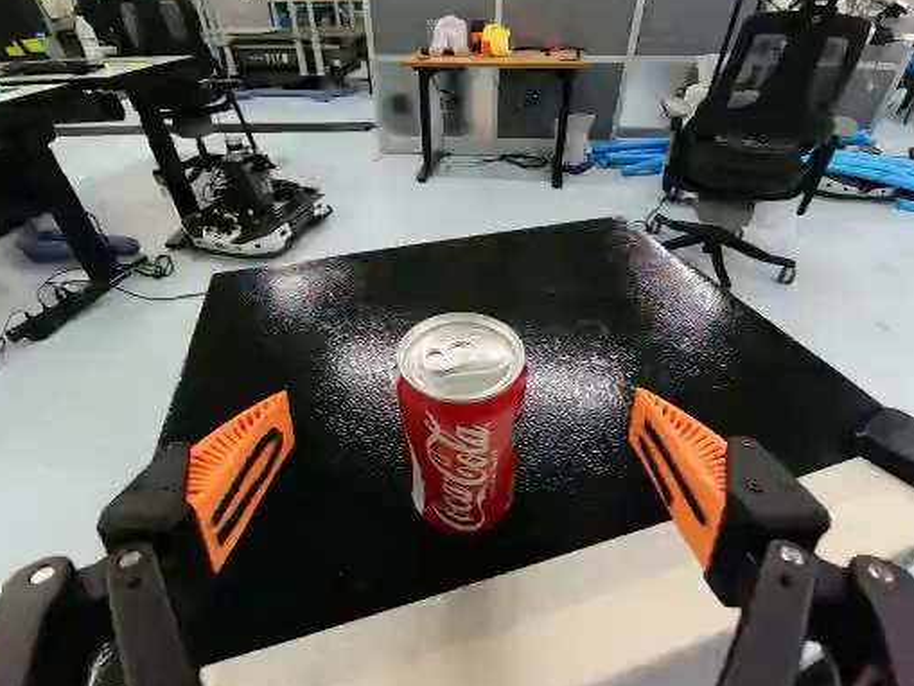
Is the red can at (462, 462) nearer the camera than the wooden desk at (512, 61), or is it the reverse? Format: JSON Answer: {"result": "red can"}
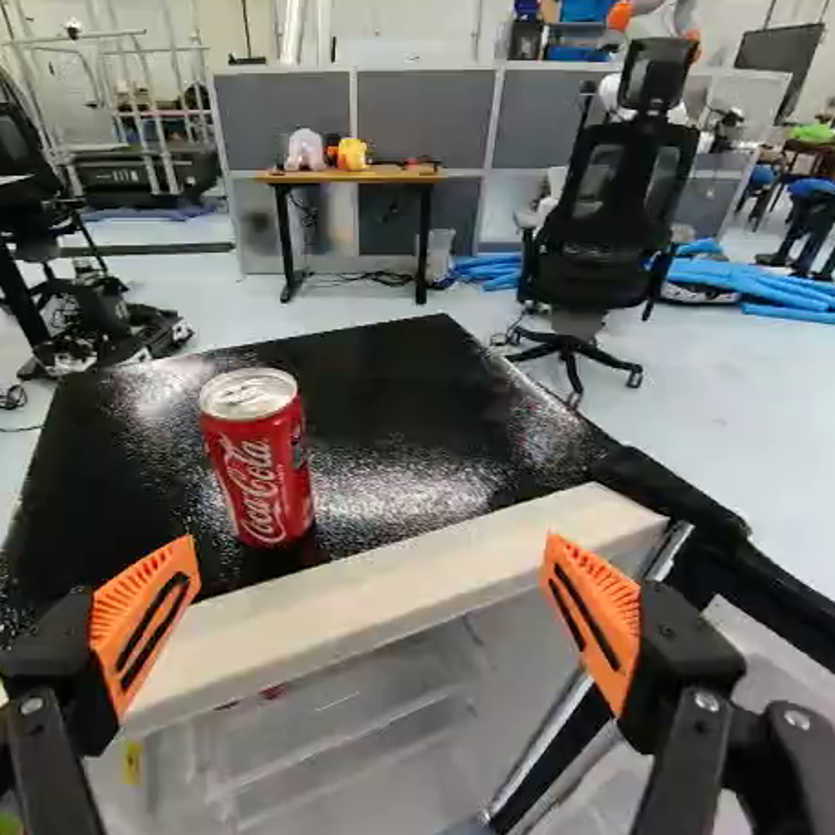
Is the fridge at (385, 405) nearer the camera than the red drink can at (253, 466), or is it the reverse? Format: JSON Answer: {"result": "red drink can"}
